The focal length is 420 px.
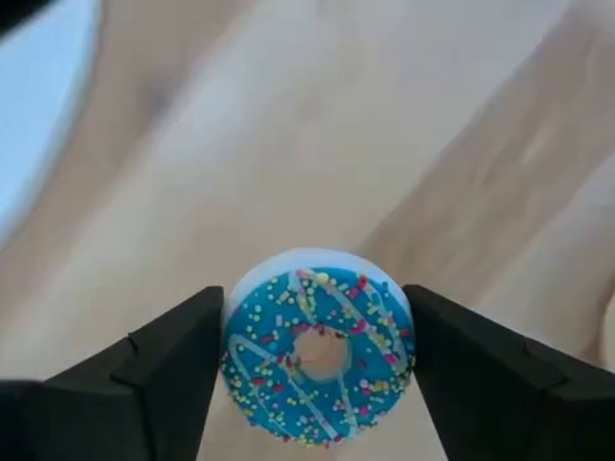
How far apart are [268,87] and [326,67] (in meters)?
0.02

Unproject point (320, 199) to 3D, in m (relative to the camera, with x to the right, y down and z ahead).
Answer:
(0.005, -0.011, 0.153)

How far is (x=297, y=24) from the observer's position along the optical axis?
5.69 inches

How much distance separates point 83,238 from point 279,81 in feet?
0.31

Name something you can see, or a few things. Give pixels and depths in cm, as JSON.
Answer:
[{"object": "small blue sprinkled donut", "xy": [317, 355], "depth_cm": 8.9}]

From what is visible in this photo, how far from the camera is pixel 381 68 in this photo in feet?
0.48

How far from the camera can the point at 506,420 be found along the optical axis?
0.07m

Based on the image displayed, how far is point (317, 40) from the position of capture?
145 millimetres

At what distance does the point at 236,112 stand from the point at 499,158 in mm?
95

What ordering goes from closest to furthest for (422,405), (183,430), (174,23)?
(183,430) < (174,23) < (422,405)

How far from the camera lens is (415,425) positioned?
0.17 meters

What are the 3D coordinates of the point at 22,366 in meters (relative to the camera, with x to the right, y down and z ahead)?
(-0.118, 0.057, 0.162)

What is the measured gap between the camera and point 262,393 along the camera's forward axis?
9.0 cm

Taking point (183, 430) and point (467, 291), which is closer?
point (183, 430)

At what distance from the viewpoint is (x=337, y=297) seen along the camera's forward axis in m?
0.09

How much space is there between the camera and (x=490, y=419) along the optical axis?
71mm

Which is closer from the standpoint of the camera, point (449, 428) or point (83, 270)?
point (449, 428)

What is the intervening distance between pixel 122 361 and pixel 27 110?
0.13 metres
